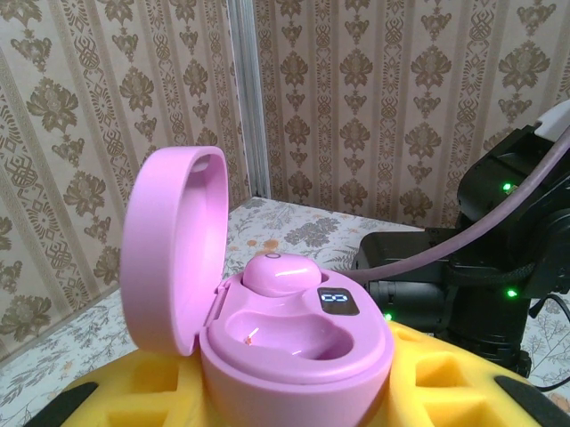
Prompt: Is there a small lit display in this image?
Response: Yes.

